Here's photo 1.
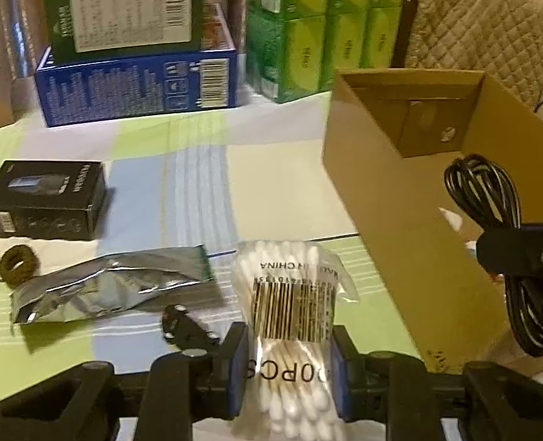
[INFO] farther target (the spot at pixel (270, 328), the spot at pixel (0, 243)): spot at pixel (0, 243)
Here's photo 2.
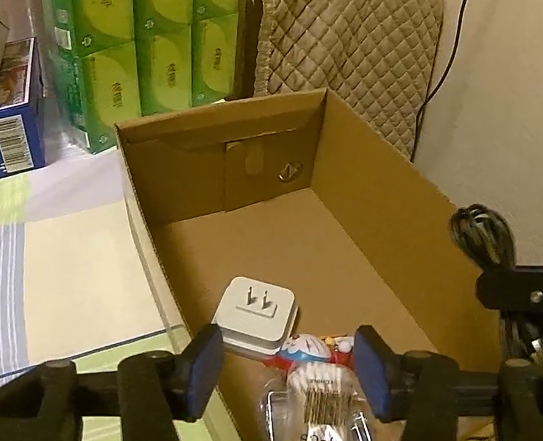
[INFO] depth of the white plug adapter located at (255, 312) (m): 0.358
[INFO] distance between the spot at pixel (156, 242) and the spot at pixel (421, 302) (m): 0.256
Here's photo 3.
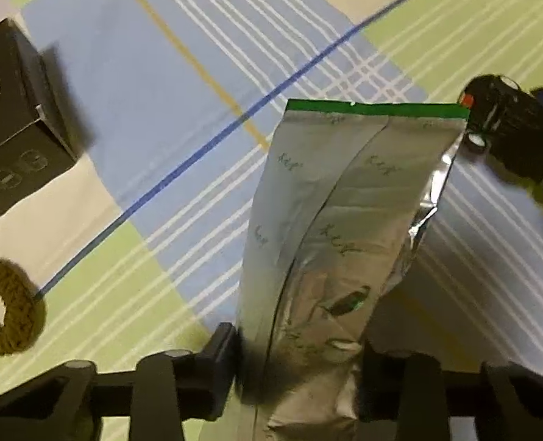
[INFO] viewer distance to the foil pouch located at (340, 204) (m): 0.128
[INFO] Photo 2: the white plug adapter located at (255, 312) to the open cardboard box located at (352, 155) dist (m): 0.177
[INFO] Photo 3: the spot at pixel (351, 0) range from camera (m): 0.219
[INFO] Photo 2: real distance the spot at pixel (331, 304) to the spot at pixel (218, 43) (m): 0.388
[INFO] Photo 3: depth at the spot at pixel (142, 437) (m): 0.067
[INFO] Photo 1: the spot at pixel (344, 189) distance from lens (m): 0.499
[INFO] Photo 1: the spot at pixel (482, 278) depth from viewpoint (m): 0.269
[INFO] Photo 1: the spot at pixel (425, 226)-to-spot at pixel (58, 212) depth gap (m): 0.084
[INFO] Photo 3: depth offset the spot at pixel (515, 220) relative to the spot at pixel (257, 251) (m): 0.040
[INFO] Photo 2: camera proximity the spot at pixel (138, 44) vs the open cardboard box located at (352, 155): open cardboard box located at (352, 155)
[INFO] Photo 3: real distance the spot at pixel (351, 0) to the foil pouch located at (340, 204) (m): 0.146
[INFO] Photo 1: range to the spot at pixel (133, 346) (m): 0.364
